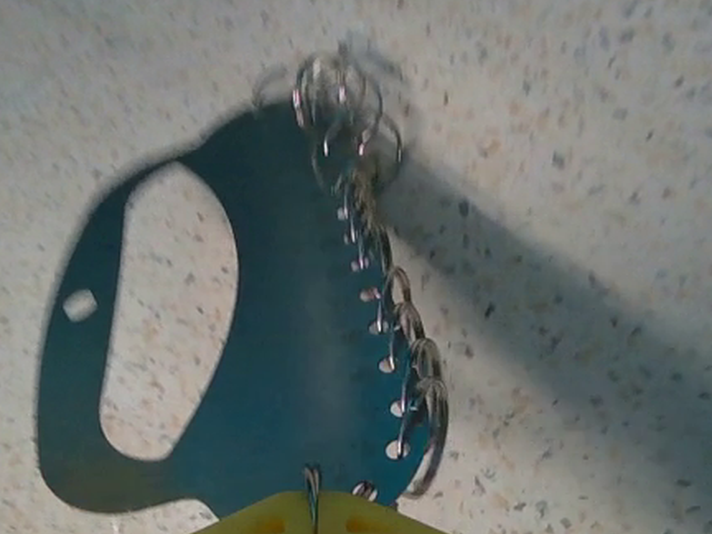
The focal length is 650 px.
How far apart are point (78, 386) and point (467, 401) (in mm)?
147

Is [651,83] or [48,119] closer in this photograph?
[651,83]

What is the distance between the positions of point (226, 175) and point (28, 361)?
11.4 centimetres

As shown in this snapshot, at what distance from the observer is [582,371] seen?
6.08 inches

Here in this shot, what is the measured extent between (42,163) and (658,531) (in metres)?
0.263

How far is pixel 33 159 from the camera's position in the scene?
0.278 meters

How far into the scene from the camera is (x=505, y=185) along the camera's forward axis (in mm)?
174

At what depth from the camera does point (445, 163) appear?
0.604 ft

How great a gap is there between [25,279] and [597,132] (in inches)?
8.78

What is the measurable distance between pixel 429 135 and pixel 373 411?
8.0 cm

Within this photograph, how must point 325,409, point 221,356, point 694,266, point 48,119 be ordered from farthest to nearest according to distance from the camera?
point 48,119, point 221,356, point 325,409, point 694,266

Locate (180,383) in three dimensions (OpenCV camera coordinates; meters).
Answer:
(-0.058, 0.039, 0.209)

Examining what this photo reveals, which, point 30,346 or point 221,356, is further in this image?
point 30,346

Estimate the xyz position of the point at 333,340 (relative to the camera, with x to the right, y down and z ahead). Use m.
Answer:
(-0.007, 0.021, 0.184)

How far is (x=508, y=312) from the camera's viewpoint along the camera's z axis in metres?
0.166

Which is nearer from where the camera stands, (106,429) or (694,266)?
(694,266)

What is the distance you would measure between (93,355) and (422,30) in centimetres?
16.0

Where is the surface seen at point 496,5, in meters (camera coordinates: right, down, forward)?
(0.040, -0.074, 0.189)

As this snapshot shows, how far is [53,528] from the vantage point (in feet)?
0.720

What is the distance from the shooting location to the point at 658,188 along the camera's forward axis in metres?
0.157

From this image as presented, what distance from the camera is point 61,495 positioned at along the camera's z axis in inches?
8.73

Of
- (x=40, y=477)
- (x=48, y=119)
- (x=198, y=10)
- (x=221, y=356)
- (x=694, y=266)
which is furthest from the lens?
(x=48, y=119)

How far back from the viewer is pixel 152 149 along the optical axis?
0.796 feet
